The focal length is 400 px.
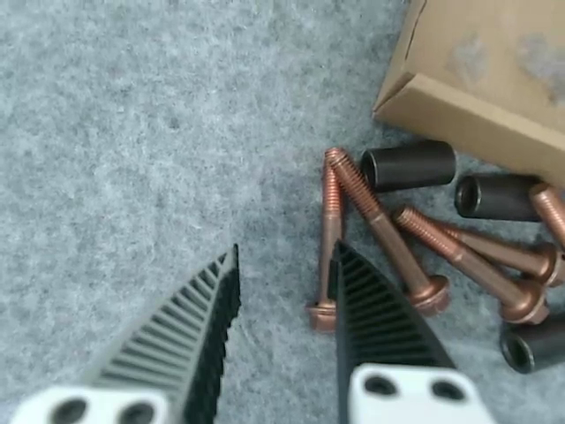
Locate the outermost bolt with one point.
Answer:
[328, 239]

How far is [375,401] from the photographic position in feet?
0.234

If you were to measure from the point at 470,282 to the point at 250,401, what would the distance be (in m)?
0.103

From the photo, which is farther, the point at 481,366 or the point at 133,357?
the point at 481,366

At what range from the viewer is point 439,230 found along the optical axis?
6.26 inches

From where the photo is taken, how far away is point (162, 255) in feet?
0.537

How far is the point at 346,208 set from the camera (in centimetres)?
16.7

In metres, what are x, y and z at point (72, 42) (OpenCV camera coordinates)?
(-0.088, -0.073, 0.168)

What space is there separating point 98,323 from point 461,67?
0.612ft

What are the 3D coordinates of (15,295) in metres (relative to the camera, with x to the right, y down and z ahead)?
(-0.107, 0.032, 0.160)

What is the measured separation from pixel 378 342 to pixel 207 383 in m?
0.040

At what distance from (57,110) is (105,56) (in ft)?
0.099

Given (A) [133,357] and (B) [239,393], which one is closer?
(A) [133,357]

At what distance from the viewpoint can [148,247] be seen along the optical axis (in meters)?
0.164

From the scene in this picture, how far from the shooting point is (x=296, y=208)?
6.70 inches

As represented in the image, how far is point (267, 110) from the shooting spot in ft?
0.560

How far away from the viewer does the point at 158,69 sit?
0.169 meters
